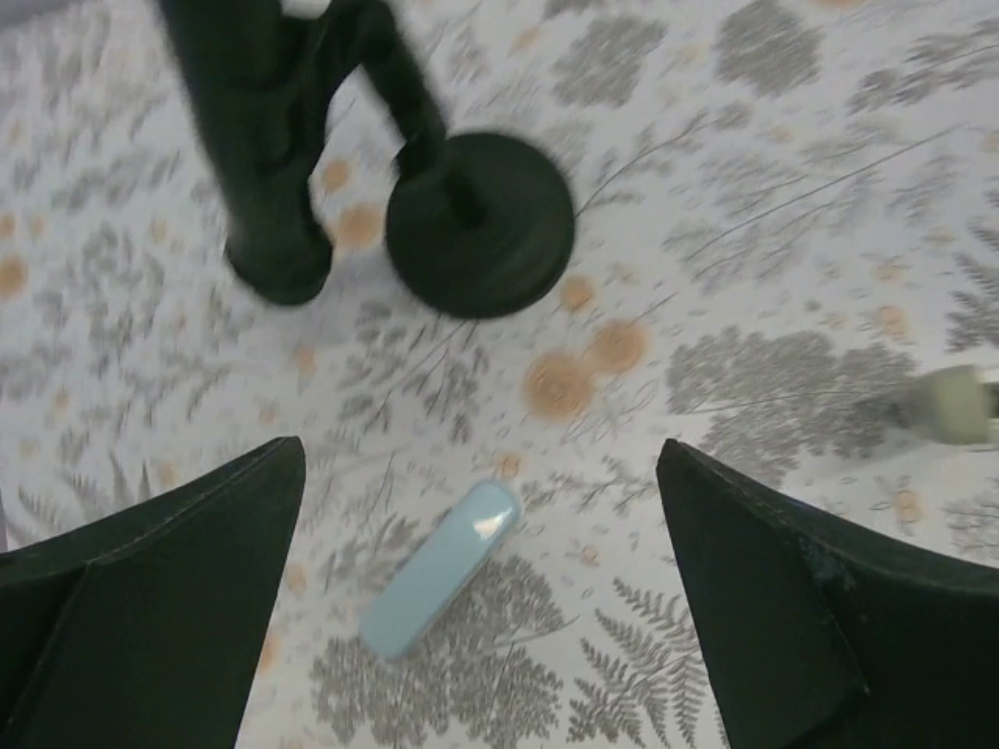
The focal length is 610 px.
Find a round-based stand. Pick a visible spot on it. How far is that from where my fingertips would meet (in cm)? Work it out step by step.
Where the fingertips would meet: pixel (481, 454), depth: about 14.9 cm
Round-based stand: pixel (484, 269), depth: about 34.7 cm
Ahead = object depth - fingertip depth = 34.7 - 14.9 = 19.8 cm
Right of the fingertips: about 0.0 cm
Down from the fingertips: about -8.1 cm
Distance = sqrt(ahead^2 + right^2 + down^2) = sqrt(19.8^2 + 0.0^2 + (-8.1)^2) = 21.4 cm
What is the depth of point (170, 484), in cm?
38.5
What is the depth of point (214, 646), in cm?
10.2
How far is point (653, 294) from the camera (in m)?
0.344
